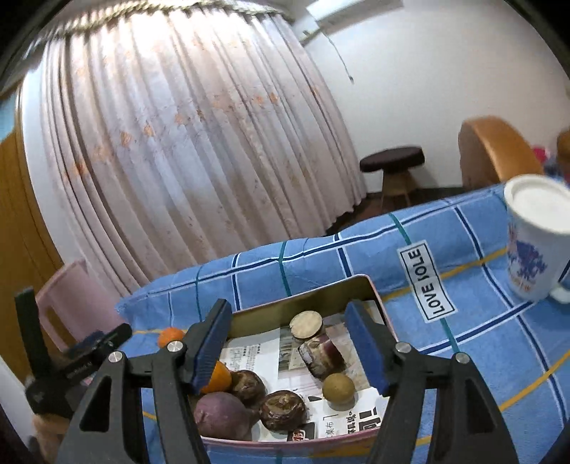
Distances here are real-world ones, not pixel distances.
the point at column 311, row 157 ↔ the point at column 307, row 172 distance - 0.18 m
more distant: the point at column 395, row 183 or the point at column 110, row 153 - the point at column 395, row 183
estimated 3D distance, the point at column 395, row 183 to the point at column 110, row 153 - 2.05 m
closest to lens, the point at column 307, row 172 or the point at column 249, row 191 - the point at column 249, row 191
the point at column 190, row 181 depth (from camera) - 1.11 m
the point at column 403, row 90 camera distance - 1.51 m
camera range to the point at column 311, row 157 - 1.79 m
